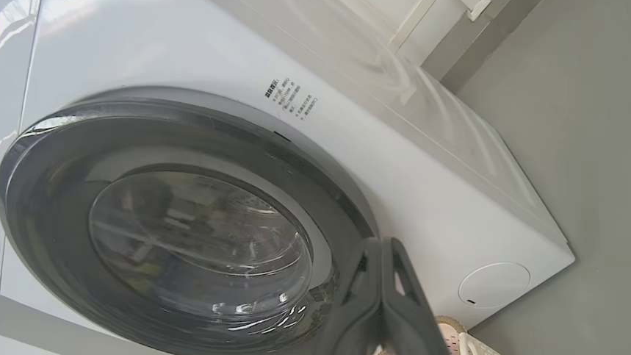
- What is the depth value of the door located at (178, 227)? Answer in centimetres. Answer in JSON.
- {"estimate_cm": 51.3}
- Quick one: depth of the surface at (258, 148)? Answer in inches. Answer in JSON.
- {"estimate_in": 13.6}
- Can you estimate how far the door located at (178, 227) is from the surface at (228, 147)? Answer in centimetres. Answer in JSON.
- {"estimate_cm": 21.4}
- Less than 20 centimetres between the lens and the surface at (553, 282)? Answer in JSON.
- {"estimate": false}
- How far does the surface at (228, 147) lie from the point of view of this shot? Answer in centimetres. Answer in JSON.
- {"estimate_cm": 35.2}
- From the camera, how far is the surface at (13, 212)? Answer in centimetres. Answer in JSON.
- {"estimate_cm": 42.1}
